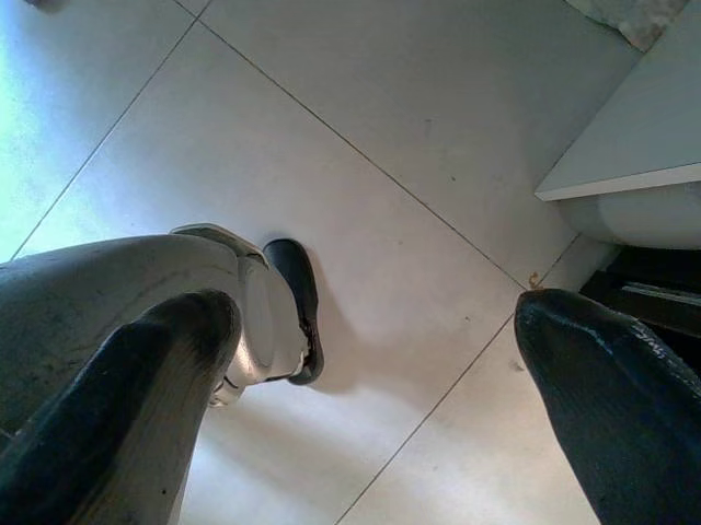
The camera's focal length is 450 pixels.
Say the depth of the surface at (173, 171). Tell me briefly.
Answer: From the lens, the surface at (173, 171) is about 57.6 cm away.
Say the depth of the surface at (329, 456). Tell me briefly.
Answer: From the lens, the surface at (329, 456) is about 62.0 cm away.
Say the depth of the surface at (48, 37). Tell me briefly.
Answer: From the lens, the surface at (48, 37) is about 55.9 cm away.
